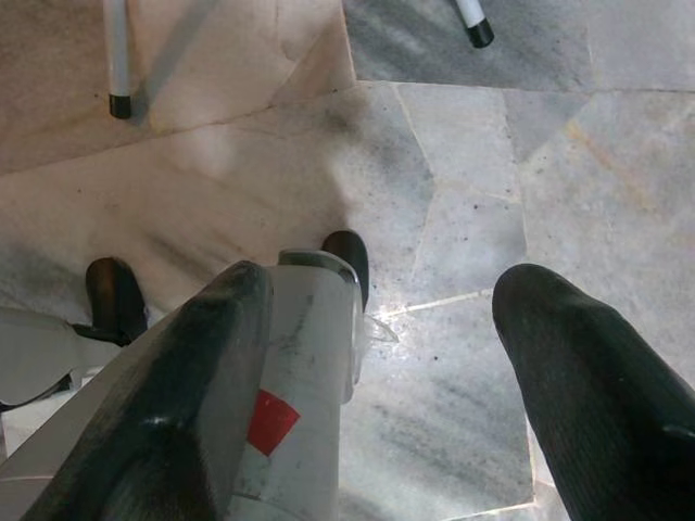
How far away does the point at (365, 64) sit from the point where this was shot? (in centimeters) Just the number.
60.4
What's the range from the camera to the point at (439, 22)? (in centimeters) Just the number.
59.7
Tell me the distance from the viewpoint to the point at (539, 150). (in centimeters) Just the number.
60.8
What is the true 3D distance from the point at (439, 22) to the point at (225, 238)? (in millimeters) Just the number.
421
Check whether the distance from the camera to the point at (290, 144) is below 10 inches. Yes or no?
No.
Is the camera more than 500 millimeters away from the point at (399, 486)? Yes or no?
Yes.
